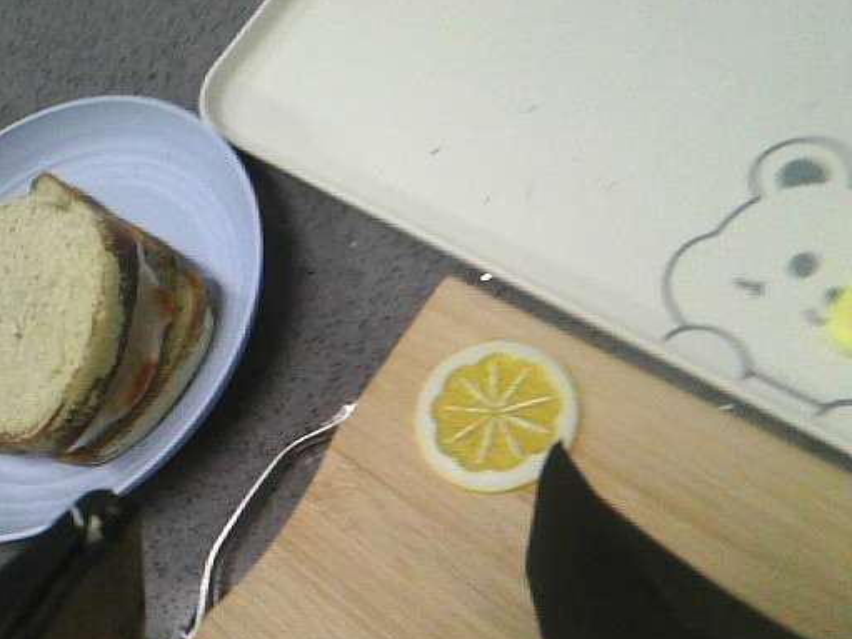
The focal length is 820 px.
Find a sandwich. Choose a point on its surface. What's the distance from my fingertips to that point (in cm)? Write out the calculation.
Where the fingertips would meet: at (334, 544), depth ≈ 11.7 cm
Sandwich: at (49, 334), depth ≈ 32.3 cm
Ahead = object depth − fingertip depth = 32.3 − 11.7 = 20.6 cm
Right of the fingertips ≈ -10.7 cm
Down from the fingertips ≈ -2.6 cm
Distance = √(ahead² + right² + down²) = √(20.6² + (-10.7)² + (-2.6)²) = 23.4 cm
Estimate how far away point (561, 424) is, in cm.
29.1
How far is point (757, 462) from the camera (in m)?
0.269
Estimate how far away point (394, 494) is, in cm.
30.2
